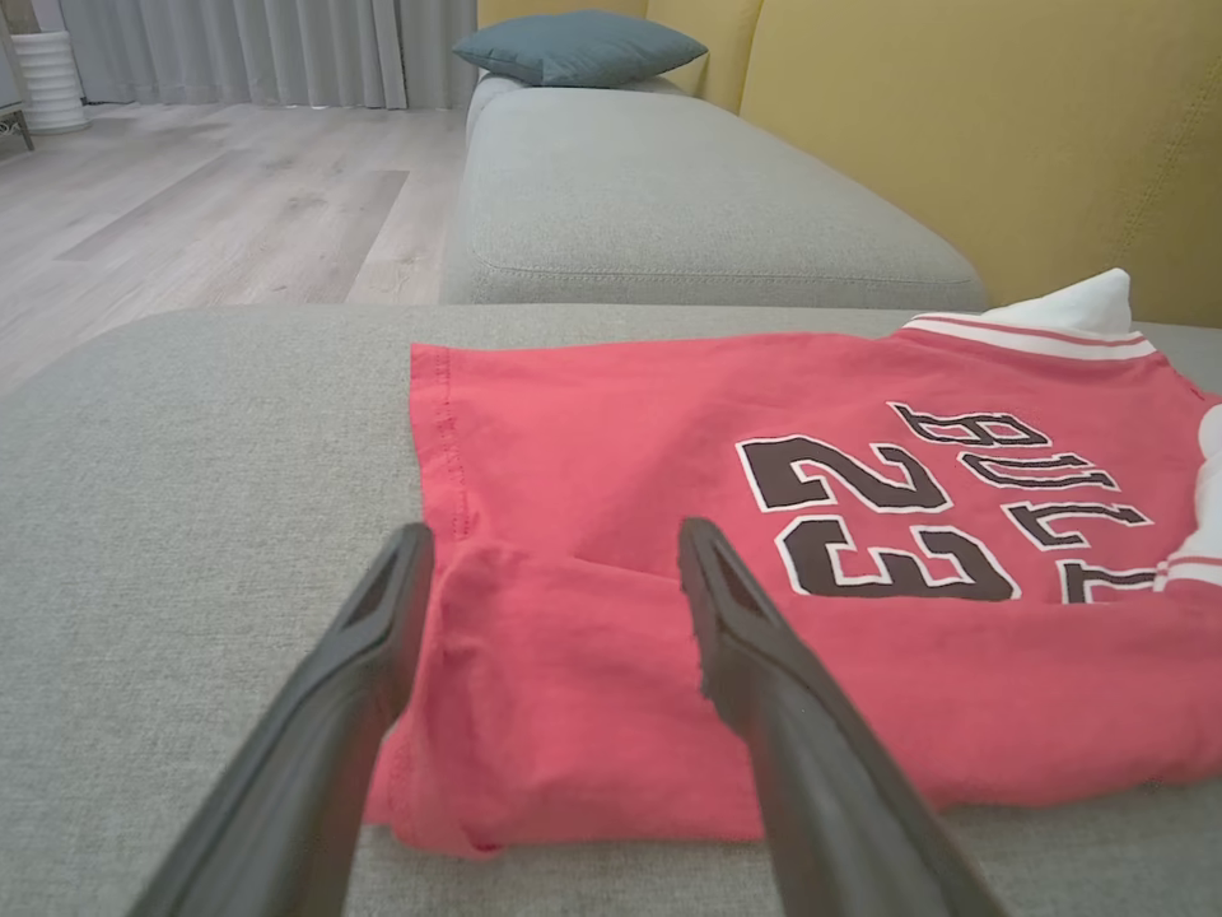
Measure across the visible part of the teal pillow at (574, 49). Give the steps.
Actual size ≈ 65.7 cm
Edges: (453, 49), (705, 49)
Apparent size = 705 - 453 = 252 px
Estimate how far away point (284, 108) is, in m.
3.109
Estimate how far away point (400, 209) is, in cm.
181.7
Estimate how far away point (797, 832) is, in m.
0.062
